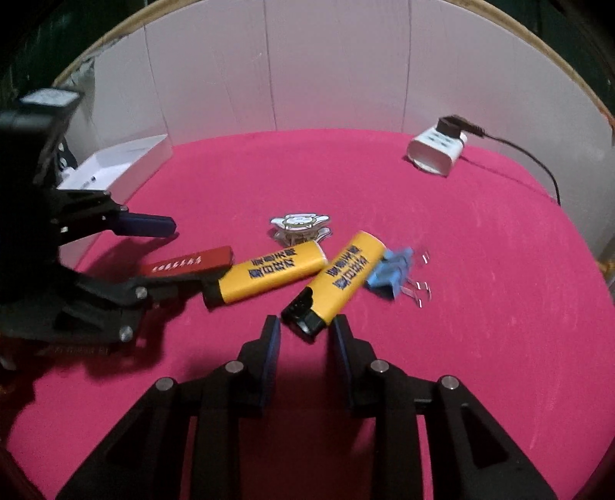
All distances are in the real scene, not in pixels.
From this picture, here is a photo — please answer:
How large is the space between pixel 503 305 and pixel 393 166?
16.3cm

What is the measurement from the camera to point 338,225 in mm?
155

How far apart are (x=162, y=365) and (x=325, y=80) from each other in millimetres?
348

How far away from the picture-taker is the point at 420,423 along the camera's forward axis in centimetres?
7.6

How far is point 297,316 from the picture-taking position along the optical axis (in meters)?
0.11

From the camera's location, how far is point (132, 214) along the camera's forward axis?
0.13 meters

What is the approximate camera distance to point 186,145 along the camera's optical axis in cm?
30.4

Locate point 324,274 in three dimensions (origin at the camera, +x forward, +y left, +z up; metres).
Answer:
(0.121, -0.010, -0.008)

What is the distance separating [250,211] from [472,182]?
0.22 meters

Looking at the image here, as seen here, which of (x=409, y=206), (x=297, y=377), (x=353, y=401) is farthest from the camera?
(x=409, y=206)

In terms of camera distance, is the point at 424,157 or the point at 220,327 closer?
the point at 220,327

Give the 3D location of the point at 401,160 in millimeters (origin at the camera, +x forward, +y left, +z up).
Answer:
(217, -100, 102)

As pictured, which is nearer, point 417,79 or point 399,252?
point 399,252

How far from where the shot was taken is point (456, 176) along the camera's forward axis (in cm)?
19.3

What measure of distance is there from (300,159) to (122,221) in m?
0.17

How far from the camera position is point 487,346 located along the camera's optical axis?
0.292ft

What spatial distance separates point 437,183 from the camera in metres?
0.18

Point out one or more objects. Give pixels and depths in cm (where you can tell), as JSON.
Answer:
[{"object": "blue binder clip", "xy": [388, 269], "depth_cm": 12.5}, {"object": "white box", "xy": [123, 165]}, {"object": "small cartoon clip", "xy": [302, 227], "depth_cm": 13.6}]
